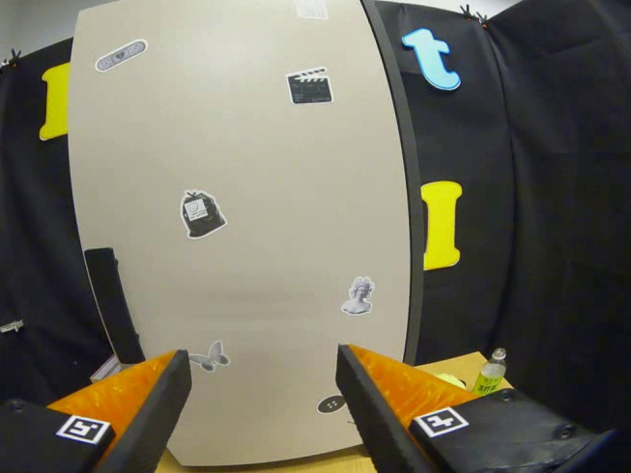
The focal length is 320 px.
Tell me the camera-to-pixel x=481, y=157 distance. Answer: approximately 92.4 centimeters
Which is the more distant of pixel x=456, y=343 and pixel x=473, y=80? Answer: pixel x=456, y=343
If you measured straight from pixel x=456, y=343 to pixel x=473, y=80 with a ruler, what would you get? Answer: approximately 106.5 centimeters
